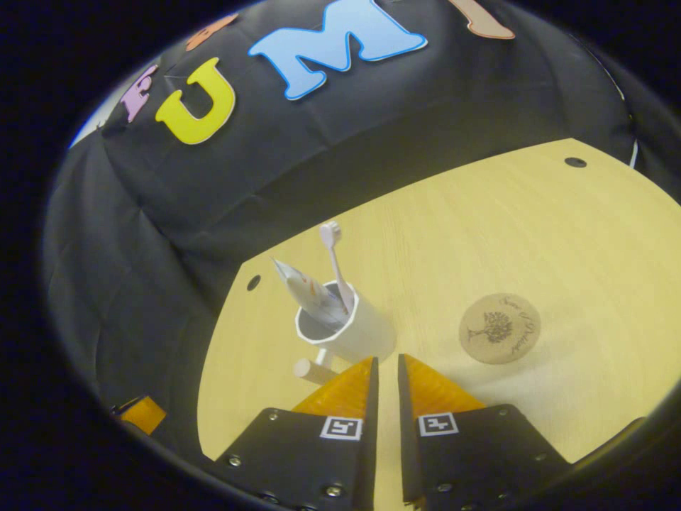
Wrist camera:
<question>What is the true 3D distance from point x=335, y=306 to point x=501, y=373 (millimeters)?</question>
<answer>193</answer>
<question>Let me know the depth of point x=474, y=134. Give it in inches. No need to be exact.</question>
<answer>17</answer>
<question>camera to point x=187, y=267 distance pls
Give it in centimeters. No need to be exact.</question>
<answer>76</answer>
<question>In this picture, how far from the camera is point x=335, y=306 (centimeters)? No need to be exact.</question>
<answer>24</answer>
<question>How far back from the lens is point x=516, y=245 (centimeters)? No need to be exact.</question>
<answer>26</answer>
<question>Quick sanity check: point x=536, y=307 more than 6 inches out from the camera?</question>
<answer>yes</answer>
